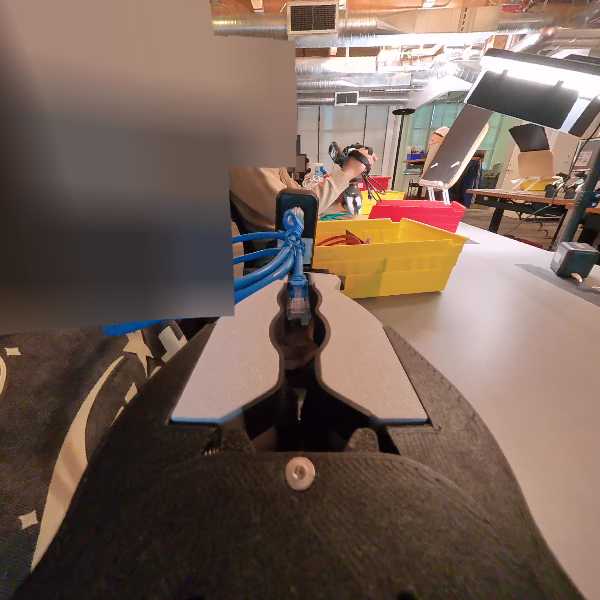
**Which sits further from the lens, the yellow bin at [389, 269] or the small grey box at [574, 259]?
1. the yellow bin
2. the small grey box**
2.

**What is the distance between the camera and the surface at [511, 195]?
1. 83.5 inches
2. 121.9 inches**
1.

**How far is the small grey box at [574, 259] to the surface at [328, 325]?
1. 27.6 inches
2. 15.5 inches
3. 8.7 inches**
1.

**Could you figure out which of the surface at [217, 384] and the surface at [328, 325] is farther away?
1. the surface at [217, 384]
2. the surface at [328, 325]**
2.

